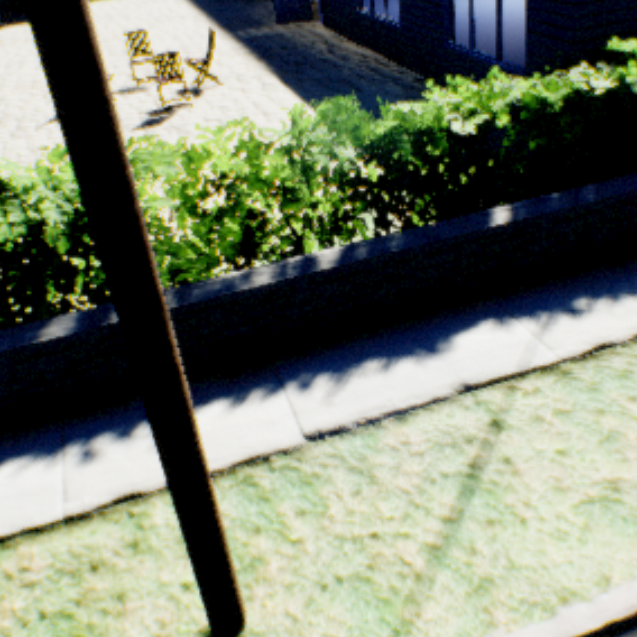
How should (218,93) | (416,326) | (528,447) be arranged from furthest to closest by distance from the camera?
(218,93), (416,326), (528,447)

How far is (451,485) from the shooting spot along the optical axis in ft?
16.4

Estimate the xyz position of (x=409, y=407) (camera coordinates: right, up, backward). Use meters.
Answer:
(0.74, -0.68, -5.75)

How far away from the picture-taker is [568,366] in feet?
19.3

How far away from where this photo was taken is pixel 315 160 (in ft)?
21.7

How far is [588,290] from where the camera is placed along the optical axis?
681cm

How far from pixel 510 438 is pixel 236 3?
24418 mm

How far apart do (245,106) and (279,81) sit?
1773 mm

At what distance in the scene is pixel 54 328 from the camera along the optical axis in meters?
6.04

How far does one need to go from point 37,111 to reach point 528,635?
48.5ft

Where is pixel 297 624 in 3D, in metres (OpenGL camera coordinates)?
(-0.10, -1.73, -4.30)

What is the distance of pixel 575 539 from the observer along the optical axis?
450 cm

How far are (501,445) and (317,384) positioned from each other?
5.40ft

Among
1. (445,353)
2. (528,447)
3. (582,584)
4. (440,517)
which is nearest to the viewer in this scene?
(582,584)

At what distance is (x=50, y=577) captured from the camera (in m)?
4.84

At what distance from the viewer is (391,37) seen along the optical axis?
15462 mm

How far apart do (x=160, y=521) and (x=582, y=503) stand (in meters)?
2.82

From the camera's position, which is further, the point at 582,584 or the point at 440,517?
the point at 440,517

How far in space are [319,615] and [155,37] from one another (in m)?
20.6

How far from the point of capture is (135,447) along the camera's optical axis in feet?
19.0

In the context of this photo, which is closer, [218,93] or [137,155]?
[137,155]

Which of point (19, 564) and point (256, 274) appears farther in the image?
point (256, 274)

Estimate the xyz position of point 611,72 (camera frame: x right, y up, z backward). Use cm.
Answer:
(321, 270, -746)
